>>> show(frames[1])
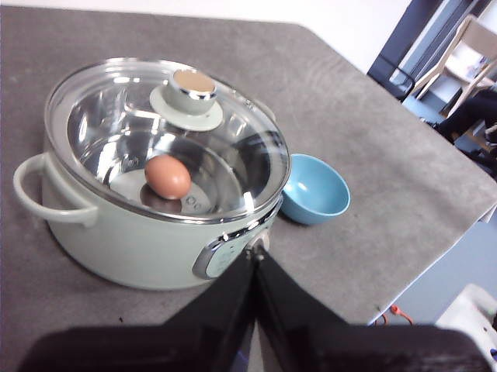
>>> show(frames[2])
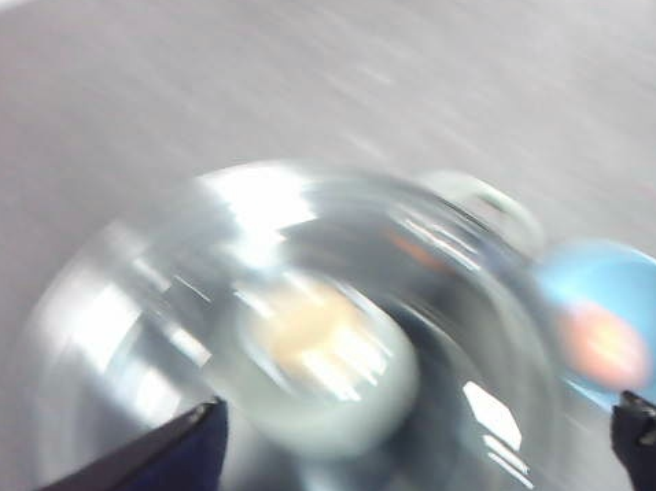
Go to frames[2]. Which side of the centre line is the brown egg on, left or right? right
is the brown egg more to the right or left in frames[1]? left
